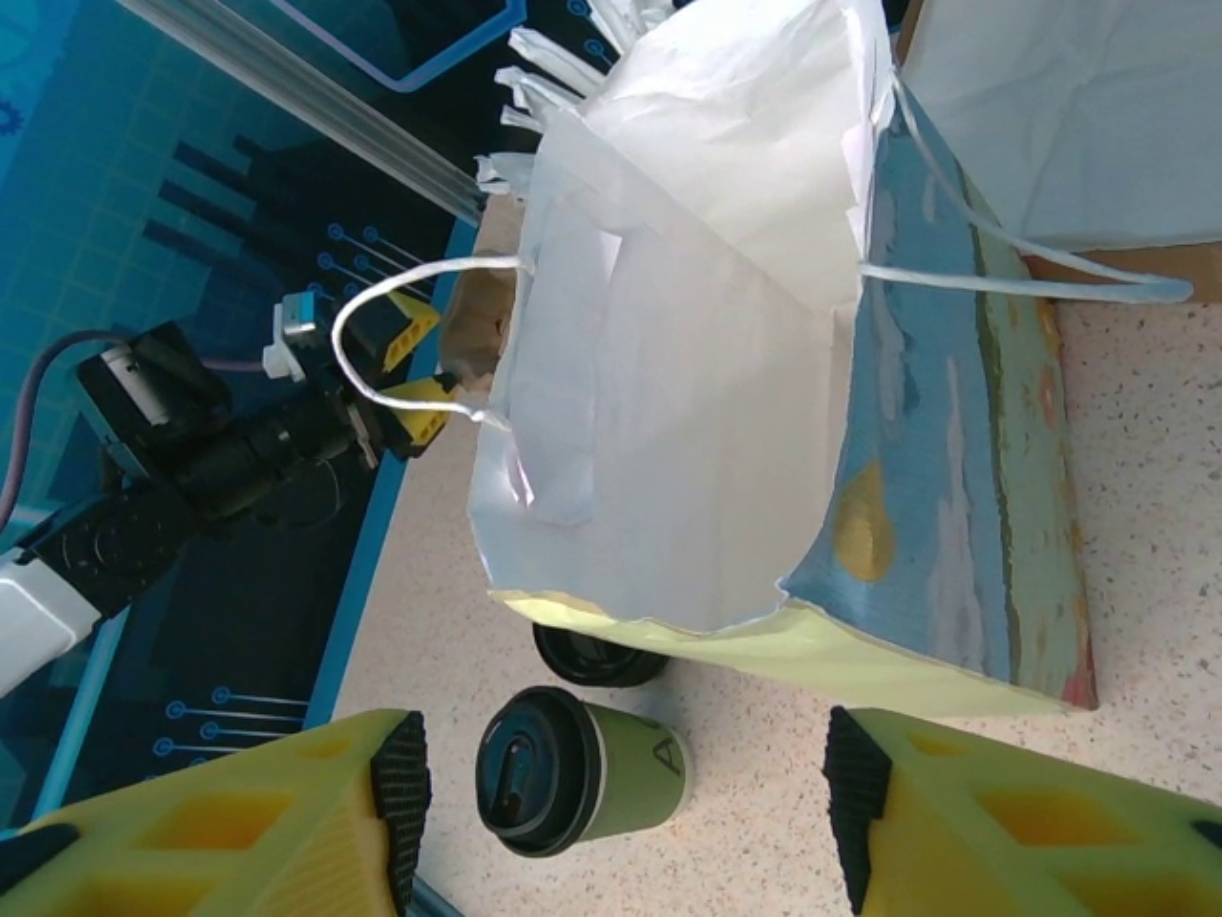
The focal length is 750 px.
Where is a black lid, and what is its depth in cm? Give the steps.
Position in the image: (537, 763)
Edges: (538, 688), (538, 856)
Size in the image = 856 - 688 = 168 px
Real size ~ 8.5 cm
Distance from the camera = focal length * real size / size in the image = 750 * 8.5 / 168 = 37.9 cm
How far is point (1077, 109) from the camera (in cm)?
38.0
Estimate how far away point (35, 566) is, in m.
0.402
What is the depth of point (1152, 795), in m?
0.067
